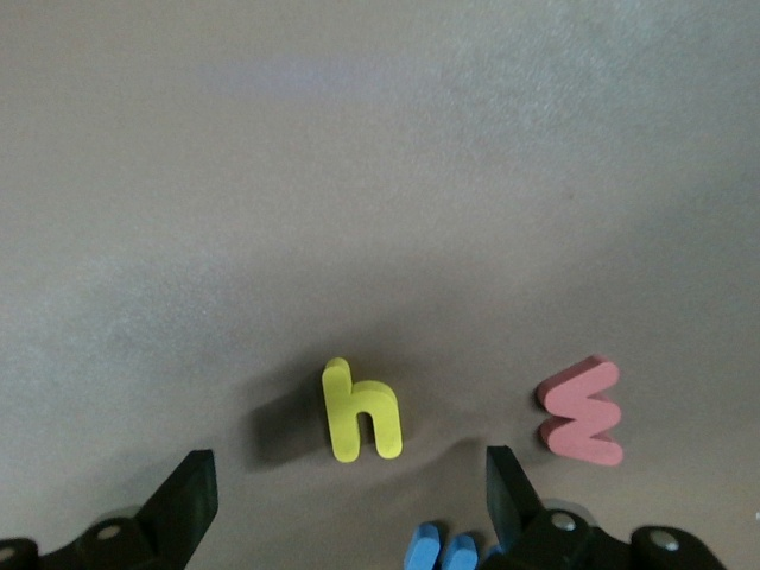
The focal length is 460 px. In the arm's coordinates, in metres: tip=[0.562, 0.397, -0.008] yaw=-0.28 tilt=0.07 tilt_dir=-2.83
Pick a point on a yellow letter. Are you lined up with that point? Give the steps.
Yellow letter: pixel (347, 400)
Going straight down, the gripper lands at: (352, 454)
Offset right in the image ≈ 0.000 m
Offset up in the image ≈ 0.024 m
Image right, in the arm's axes = (cos(yaw), sin(yaw)) = (cos(-0.28), sin(-0.28)) = (0.961, -0.276)
Image up, in the arm's axes = (-sin(yaw), cos(yaw)) = (0.276, 0.961)
Move = offset right × image right + offset up × image up = 0.000 × (0.961, -0.276) + 0.024 × (0.276, 0.961) = (0.007, 0.023) m
Target = tip + move = (0.562, 0.397) + (0.007, 0.023) = (0.569, 0.420) m
Distance to move = √(0.007² + 0.023²) = 0.024 m
Lined up (within 0.02 m)? 0.024 ≥ 0.02, so no
